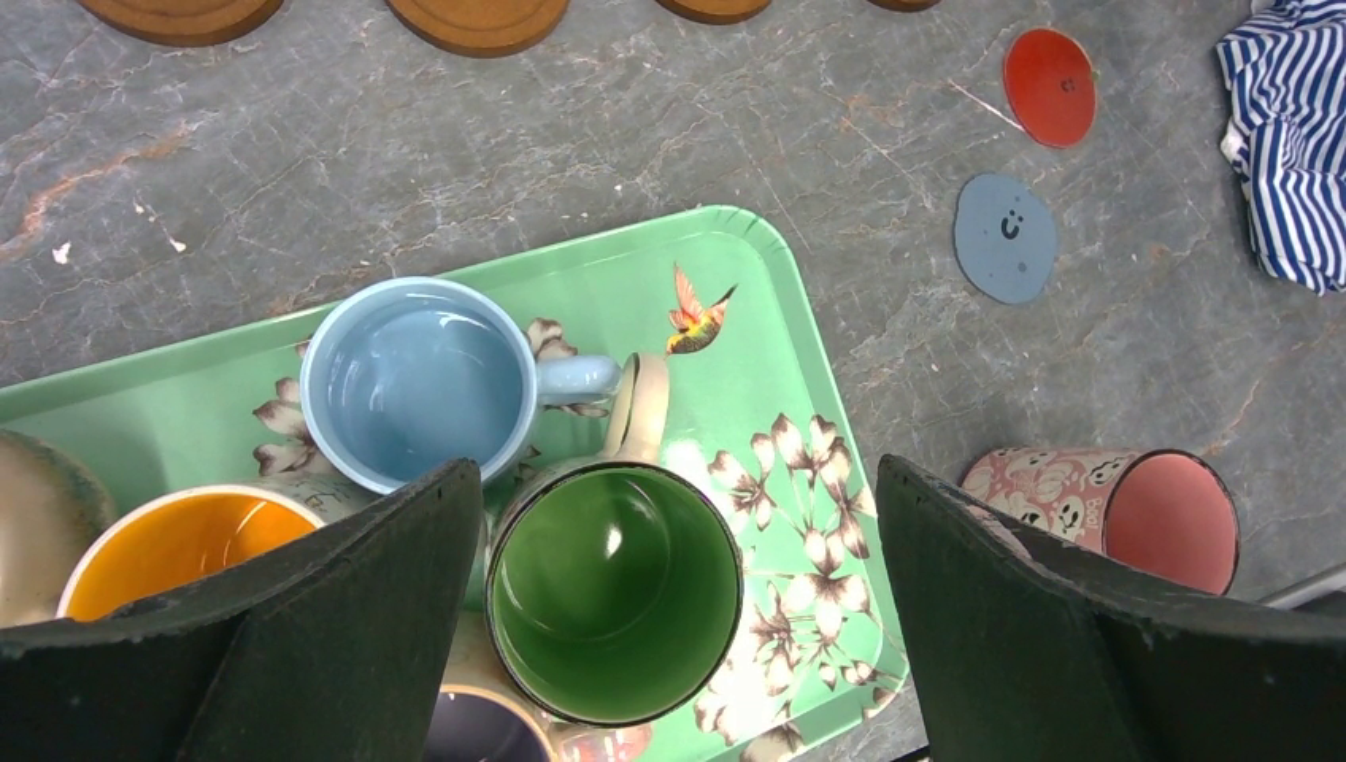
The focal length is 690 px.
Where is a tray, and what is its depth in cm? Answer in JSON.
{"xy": [180, 416], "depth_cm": 32.7}
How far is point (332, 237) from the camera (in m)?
0.355
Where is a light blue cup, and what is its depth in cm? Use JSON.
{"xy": [427, 388], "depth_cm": 35.3}
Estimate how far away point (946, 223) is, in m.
0.453
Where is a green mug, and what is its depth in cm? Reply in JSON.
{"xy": [615, 564], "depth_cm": 36.4}
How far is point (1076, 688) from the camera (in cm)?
7.3
